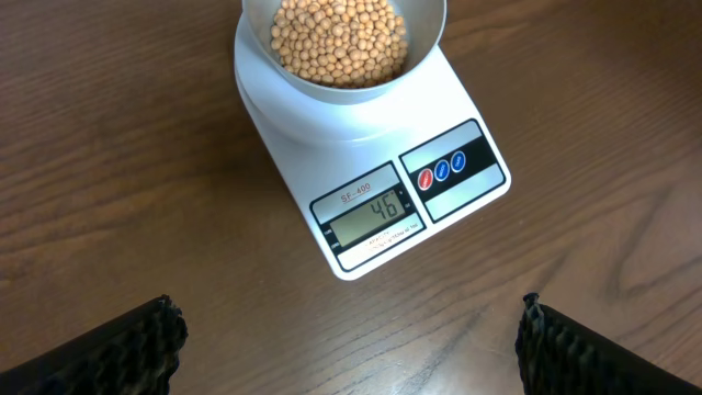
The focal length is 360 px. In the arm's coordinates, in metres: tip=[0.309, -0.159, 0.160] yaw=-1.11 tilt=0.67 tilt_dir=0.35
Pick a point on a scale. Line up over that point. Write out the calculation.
Scale: pixel (391, 165)
Where the gripper would land: (331, 291)
Gap right in the image ≈ 0.039 m
Gap up in the image ≈ 0.090 m
Image right, in the arm's axes = (cos(yaw), sin(yaw)) = (cos(-1.11), sin(-1.11)) = (0.445, -0.896)
Image up, in the arm's axes = (-sin(yaw), cos(yaw)) = (0.896, 0.445)
Move = gap right × image right + gap up × image up = 0.039 × (0.445, -0.896) + 0.090 × (0.896, 0.445) = (0.098, 0.005) m
Goal = tip + move = (0.309, -0.159) + (0.098, 0.005) = (0.407, -0.154) m
Distance to move = √(0.098² + 0.005²) = 0.098 m
Already lined up (within 0.02 m)? 0.098 ≥ 0.02, so no
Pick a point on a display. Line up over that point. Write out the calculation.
Display: pixel (384, 210)
Where the gripper would land: (331, 291)
Gap right in the image ≈ 0.035 m
Gap up in the image ≈ 0.057 m
Image right, in the arm's axes = (cos(yaw), sin(yaw)) = (cos(-1.11), sin(-1.11)) = (0.445, -0.896)
Image up, in the arm's axes = (-sin(yaw), cos(yaw)) = (0.896, 0.445)
Move = gap right × image right + gap up × image up = 0.035 × (0.445, -0.896) + 0.057 × (0.896, 0.445) = (0.067, -0.006) m
Goal = tip + move = (0.309, -0.159) + (0.067, -0.006) = (0.376, -0.165) m
Distance to move = √(0.067² + (-0.006)²) = 0.067 m
Already lined up (within 0.02 m)? 0.067 ≥ 0.02, so no
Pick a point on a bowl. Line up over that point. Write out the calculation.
Bowl: pixel (420, 34)
Where the gripper would land: (331, 291)
Gap right in the image ≈ 0.052 m
Gap up in the image ≈ 0.168 m
Image right, in the arm's axes = (cos(yaw), sin(yaw)) = (cos(-1.11), sin(-1.11)) = (0.445, -0.896)
Image up, in the arm's axes = (-sin(yaw), cos(yaw)) = (0.896, 0.445)
Move = gap right × image right + gap up × image up = 0.052 × (0.445, -0.896) + 0.168 × (0.896, 0.445) = (0.174, 0.028) m
Goal = tip + move = (0.309, -0.159) + (0.174, 0.028) = (0.483, -0.131) m
Distance to move = √(0.174² + 0.028²) = 0.176 m
Already lined up (within 0.02 m)? 0.176 ≥ 0.02, so no
